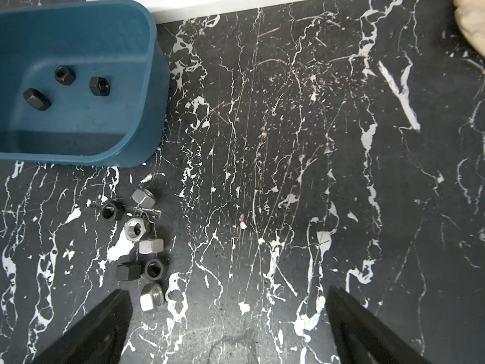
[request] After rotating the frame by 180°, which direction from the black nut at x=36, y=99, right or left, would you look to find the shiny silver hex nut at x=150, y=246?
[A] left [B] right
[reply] A
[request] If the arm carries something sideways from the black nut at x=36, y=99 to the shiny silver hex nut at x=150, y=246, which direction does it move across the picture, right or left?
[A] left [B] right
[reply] B
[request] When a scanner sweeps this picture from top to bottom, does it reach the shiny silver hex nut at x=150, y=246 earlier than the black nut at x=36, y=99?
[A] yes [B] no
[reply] B
